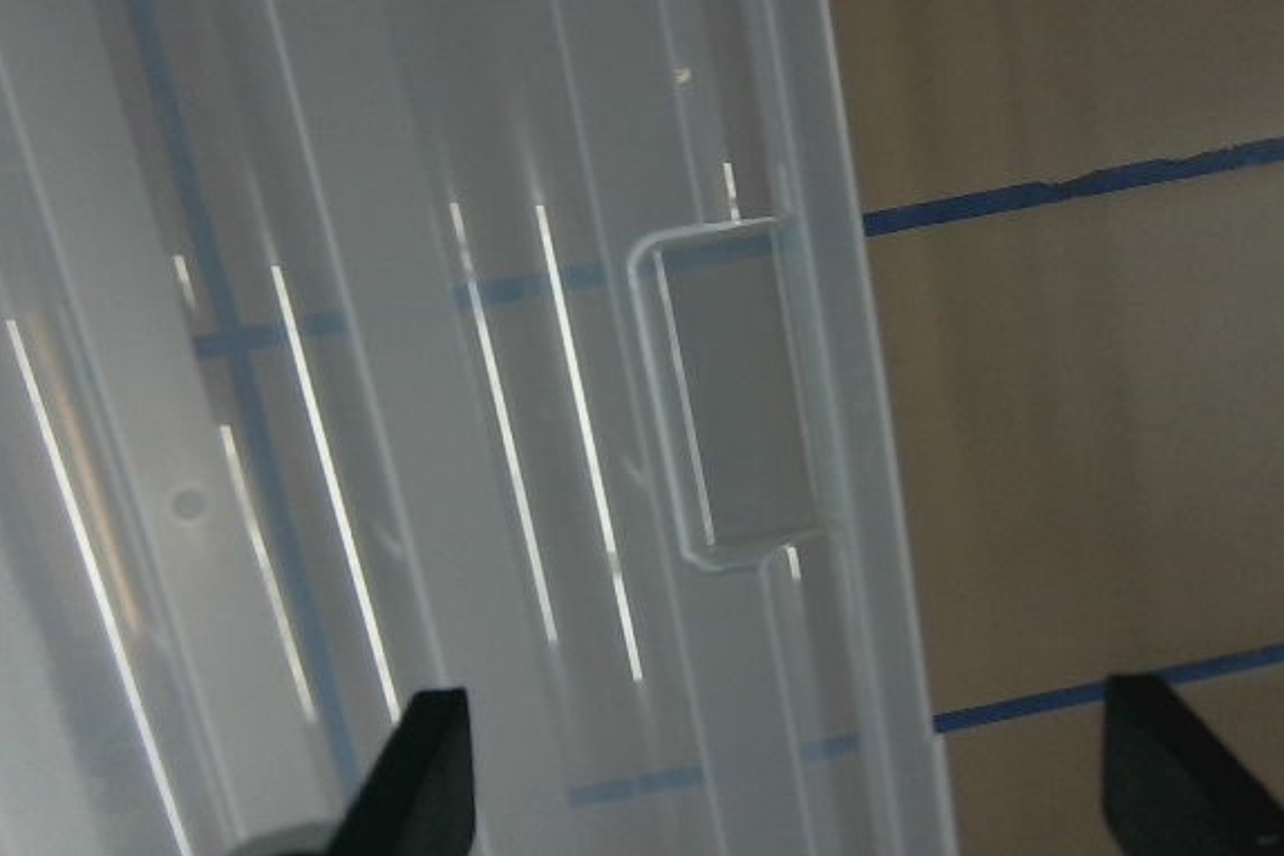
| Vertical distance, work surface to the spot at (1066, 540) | 0.0 in. |
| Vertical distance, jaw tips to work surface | 11.0 in. |
